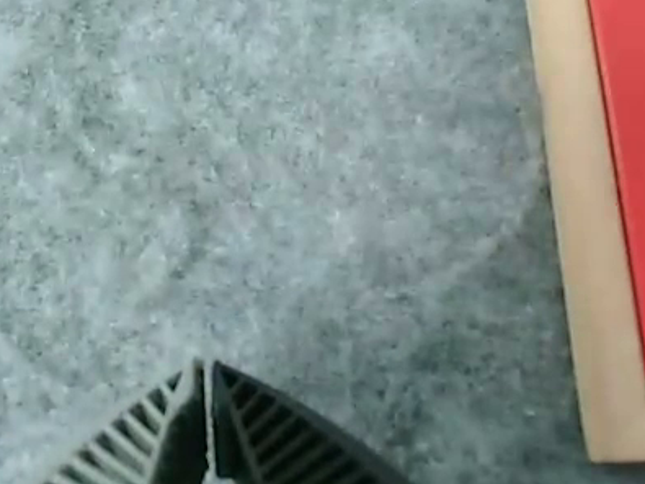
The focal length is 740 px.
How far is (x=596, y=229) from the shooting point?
6.10 inches

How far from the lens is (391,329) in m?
0.164

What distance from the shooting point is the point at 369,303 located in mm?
165

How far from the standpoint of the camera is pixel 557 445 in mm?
158

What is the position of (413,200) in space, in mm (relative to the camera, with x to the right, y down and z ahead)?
(20, -9, 168)

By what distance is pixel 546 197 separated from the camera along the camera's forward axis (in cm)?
16.5

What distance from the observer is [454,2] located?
0.176 meters

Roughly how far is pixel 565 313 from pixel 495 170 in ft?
0.112

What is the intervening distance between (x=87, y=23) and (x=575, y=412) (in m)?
0.142

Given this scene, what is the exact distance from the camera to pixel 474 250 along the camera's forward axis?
16.6cm

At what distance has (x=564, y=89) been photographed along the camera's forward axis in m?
0.163

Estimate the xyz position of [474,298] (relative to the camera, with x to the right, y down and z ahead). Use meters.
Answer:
(0.033, 0.012, 0.164)

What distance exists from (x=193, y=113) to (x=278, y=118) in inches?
0.80

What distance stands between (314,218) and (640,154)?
0.222 ft

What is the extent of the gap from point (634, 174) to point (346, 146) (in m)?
0.059

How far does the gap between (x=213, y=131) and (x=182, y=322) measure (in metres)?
0.045

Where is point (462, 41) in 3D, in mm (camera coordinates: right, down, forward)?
(32, -46, 174)

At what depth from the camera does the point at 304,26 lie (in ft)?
0.578
